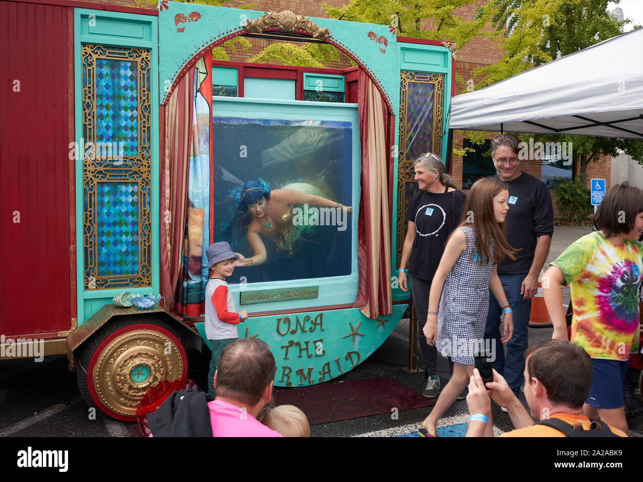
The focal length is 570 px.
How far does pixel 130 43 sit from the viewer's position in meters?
4.45

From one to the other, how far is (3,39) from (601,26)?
57.0 ft

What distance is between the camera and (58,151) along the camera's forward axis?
4.29 meters

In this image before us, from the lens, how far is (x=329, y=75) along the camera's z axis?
637 cm

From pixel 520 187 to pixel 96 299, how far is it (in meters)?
3.50

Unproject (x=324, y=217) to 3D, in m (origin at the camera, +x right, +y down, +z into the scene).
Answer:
(0.03, -0.23, 5.48)

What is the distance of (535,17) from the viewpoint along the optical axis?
526 inches

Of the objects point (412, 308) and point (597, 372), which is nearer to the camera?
point (597, 372)

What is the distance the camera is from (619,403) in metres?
2.96

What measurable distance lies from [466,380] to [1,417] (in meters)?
3.49

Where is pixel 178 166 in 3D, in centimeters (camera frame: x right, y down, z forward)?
(-115, -60, 461)

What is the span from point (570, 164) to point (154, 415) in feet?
74.3

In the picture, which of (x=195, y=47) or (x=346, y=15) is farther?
(x=346, y=15)

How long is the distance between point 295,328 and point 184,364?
3.54ft

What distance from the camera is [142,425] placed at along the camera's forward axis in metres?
3.75

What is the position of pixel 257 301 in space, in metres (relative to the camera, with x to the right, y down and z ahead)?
(-0.57, 0.54, 5.14)

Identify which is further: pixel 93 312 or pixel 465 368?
pixel 93 312

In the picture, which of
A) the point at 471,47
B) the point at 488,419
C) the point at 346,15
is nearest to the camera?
the point at 488,419

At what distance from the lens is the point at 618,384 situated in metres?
3.00

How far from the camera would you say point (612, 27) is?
17.0 meters

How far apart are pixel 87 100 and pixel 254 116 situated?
4.64 ft

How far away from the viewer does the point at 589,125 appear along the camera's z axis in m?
5.91

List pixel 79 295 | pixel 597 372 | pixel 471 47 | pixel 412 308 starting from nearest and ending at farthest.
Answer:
pixel 597 372
pixel 79 295
pixel 412 308
pixel 471 47
